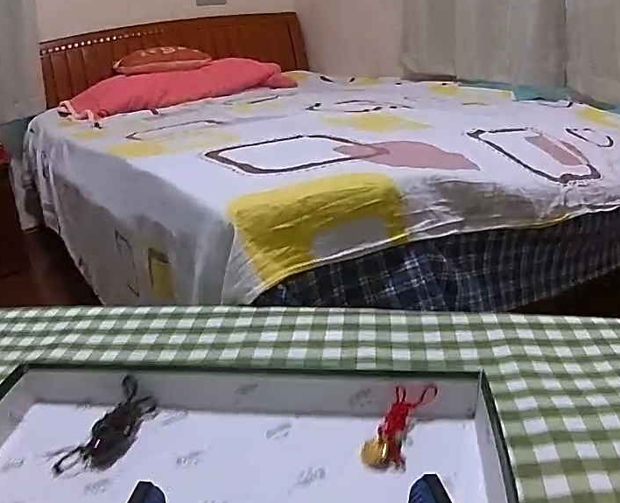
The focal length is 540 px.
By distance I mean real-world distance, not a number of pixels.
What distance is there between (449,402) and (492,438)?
5.1cm

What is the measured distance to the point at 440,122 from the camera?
1110 millimetres

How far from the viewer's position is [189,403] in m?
0.346

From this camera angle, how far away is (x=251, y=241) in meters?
0.547

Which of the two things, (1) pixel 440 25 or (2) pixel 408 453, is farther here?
(1) pixel 440 25

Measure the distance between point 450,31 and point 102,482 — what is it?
2.068m

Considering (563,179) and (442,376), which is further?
(563,179)

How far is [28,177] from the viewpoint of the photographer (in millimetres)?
2217

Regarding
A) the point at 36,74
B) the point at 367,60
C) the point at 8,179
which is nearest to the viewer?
the point at 8,179

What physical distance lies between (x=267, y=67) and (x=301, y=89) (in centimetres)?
34.4

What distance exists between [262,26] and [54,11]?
108.3 centimetres

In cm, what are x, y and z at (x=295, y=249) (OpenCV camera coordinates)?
(-1.5, -0.2, 57.8)

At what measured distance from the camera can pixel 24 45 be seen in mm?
2025

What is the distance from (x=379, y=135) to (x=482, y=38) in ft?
3.724

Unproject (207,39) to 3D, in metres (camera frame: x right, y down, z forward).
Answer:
(-0.505, -1.105, 2.578)

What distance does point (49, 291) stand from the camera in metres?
1.813

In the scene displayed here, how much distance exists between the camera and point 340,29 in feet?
8.486

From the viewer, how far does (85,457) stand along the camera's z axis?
305 millimetres

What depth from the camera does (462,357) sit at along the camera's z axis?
42.5 cm

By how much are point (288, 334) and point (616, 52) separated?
150.4 centimetres

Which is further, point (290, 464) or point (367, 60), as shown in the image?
point (367, 60)

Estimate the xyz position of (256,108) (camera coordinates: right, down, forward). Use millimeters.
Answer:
(-149, -417, 1507)

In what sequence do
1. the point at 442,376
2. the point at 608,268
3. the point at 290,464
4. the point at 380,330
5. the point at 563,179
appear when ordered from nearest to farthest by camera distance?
1. the point at 290,464
2. the point at 442,376
3. the point at 380,330
4. the point at 563,179
5. the point at 608,268
